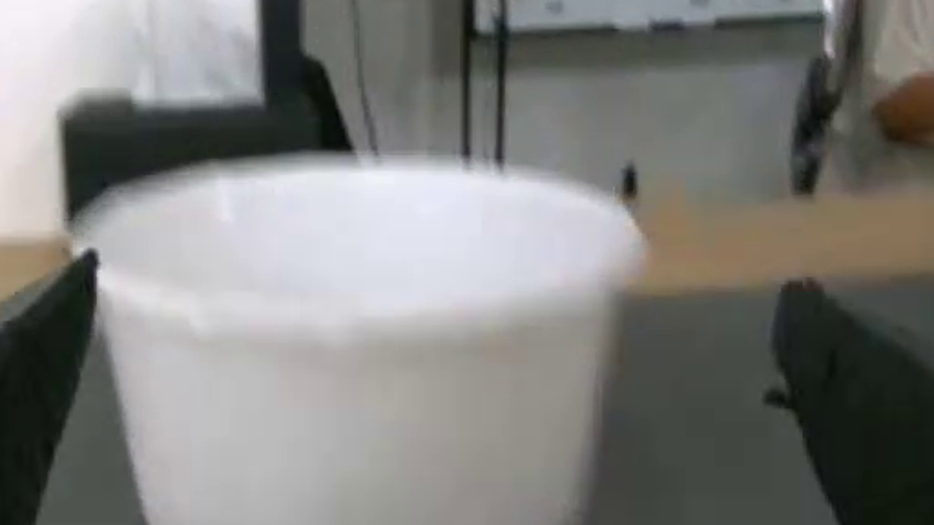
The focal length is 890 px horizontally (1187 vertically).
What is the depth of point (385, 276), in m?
0.469
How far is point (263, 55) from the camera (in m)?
0.952
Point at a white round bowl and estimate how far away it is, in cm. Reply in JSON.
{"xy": [362, 349], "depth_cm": 28.4}
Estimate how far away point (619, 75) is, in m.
3.238
